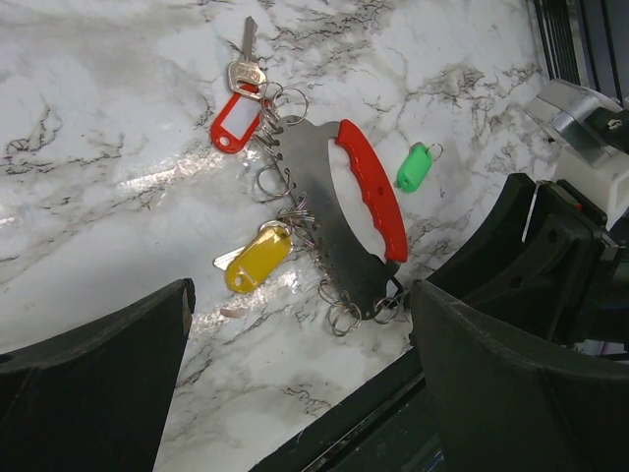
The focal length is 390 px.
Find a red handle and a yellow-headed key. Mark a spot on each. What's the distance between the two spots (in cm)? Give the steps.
Red handle: pixel (369, 186), depth ≈ 28.6 cm
Yellow-headed key: pixel (258, 270), depth ≈ 23.1 cm
Offset across the image ≈ 9.4 cm
Depth offset = 28.6 - 23.1 = 5.5 cm
Straight-line distance = sqrt(offset across the image^2 + depth offset^2) = sqrt(9.4^2 + 5.5^2) = 10.9 cm
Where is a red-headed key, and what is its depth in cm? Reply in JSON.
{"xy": [236, 118], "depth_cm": 23.2}
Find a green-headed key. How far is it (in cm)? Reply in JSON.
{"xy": [415, 167], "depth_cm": 31.8}
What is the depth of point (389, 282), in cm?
29.8
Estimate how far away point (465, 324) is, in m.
0.098
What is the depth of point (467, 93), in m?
0.380
